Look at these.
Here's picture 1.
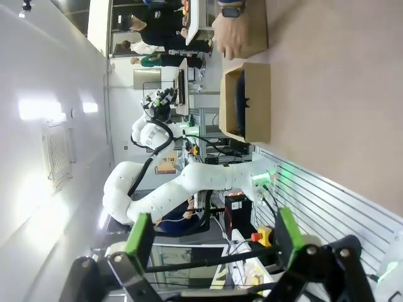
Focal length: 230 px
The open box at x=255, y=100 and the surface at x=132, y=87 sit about 5528 mm from each other.
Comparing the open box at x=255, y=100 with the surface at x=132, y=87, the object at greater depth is the surface at x=132, y=87.
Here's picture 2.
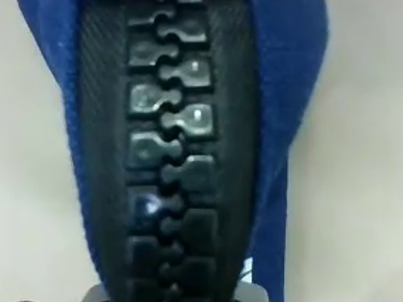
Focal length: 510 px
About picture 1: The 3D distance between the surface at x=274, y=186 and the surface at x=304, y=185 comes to 200 mm.
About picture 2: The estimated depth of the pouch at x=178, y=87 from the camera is 72 mm.
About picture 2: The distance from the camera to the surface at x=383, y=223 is 193 mm.
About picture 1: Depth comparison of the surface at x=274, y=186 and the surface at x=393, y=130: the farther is the surface at x=274, y=186.
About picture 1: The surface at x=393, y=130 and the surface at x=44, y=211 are 2942 mm apart.
